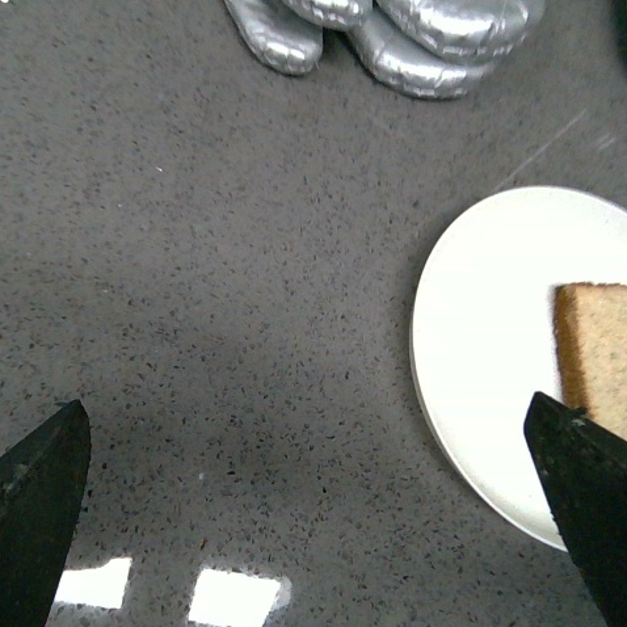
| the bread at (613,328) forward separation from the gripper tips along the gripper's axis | 15.2 centimeters |
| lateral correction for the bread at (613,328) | right |
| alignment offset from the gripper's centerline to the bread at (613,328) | 17.7 centimeters right, 7.2 centimeters down |
